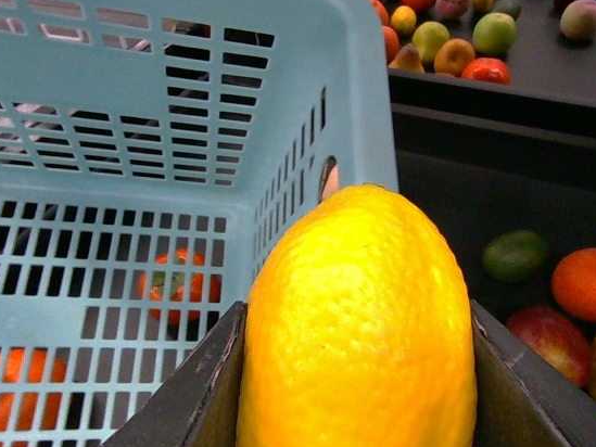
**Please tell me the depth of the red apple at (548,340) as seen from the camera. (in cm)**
38.3cm

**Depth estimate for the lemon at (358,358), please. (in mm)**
73mm

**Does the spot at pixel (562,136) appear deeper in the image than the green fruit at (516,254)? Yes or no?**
yes

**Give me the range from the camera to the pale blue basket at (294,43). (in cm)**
21.3cm

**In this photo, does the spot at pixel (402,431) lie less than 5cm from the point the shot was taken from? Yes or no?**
no

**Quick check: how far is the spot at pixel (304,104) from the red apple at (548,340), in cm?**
32.0cm

